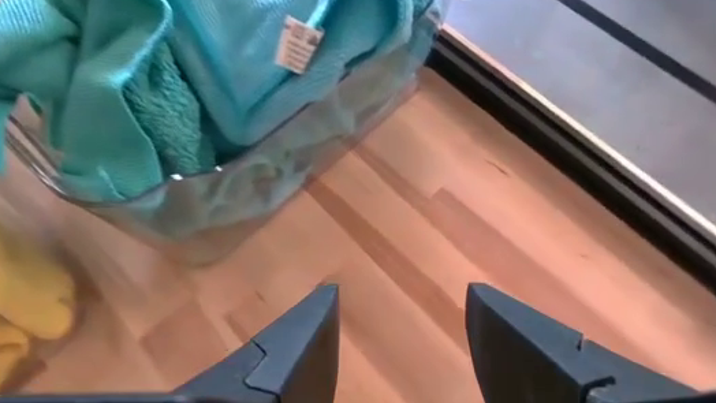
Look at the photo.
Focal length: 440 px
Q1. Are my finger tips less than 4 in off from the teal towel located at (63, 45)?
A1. No

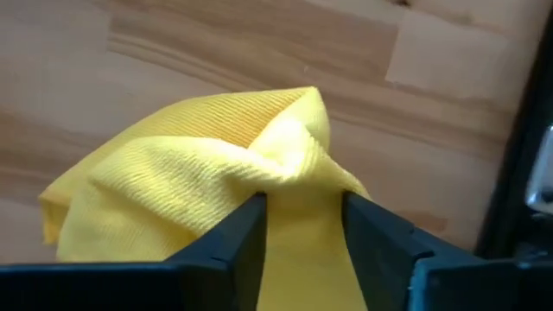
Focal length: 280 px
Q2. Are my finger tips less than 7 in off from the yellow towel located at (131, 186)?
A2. Yes

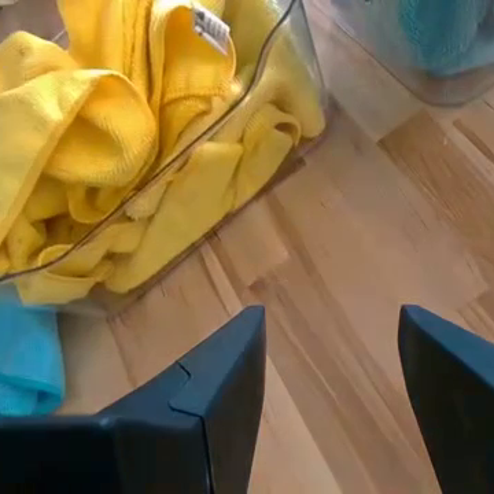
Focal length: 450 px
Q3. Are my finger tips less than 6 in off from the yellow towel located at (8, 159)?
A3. No

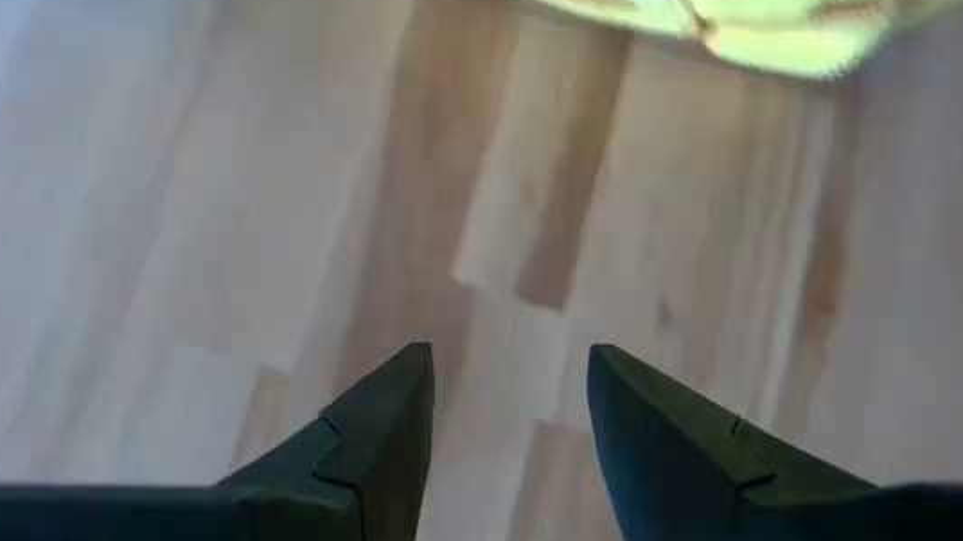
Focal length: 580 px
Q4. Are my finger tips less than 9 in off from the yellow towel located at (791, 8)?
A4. Yes

